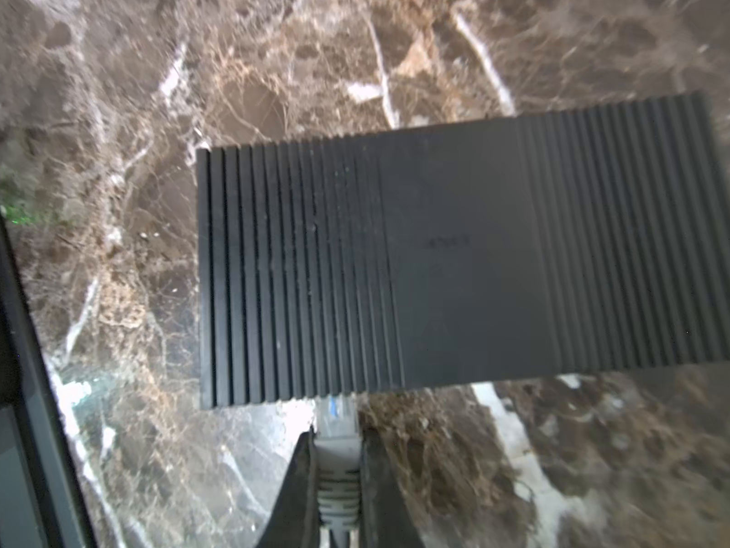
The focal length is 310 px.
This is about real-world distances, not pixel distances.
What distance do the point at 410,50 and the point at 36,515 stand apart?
0.241 m

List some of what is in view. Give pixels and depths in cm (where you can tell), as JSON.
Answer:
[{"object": "plug", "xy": [337, 466], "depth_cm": 8.2}, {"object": "switch", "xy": [471, 256]}]

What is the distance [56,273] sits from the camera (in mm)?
133

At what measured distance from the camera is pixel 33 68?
0.488 feet

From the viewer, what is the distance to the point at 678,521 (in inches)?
4.01

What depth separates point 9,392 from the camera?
0.404 feet

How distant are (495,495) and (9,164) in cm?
25.8

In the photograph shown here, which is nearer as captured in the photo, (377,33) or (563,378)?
(563,378)

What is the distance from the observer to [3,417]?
0.410ft

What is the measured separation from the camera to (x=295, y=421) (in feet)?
0.378

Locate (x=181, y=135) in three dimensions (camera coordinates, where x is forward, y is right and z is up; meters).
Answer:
(0.135, -0.085, 0.060)

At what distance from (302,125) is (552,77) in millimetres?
98

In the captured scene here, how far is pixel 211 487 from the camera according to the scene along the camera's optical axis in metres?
0.116

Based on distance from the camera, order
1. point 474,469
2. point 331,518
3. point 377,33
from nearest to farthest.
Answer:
point 331,518 < point 474,469 < point 377,33

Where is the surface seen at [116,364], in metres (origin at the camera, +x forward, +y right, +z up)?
(0.126, -0.109, -0.037)

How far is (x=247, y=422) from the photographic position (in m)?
0.117

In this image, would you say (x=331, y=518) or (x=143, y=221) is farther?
(x=143, y=221)

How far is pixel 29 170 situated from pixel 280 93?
0.135m
